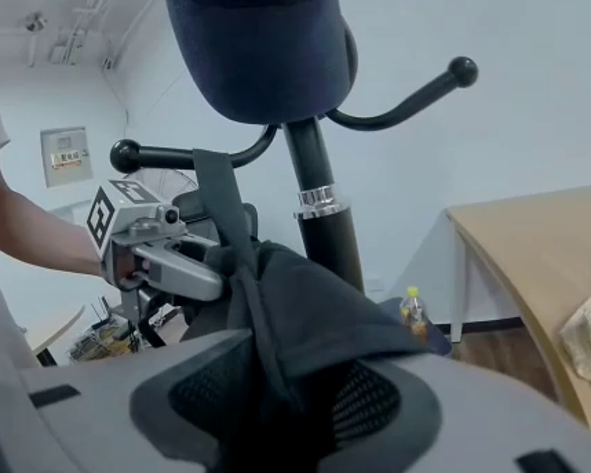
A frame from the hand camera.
1. closer to camera: the surface at (132,101) or the surface at (223,151)?
the surface at (223,151)
2. What's the range from the camera to the surface at (117,248)? Answer in cm.
15.3cm from the camera.
3. Work out whether the surface at (174,105) or the surface at (262,69) is the more distant one.
The more distant is the surface at (174,105).
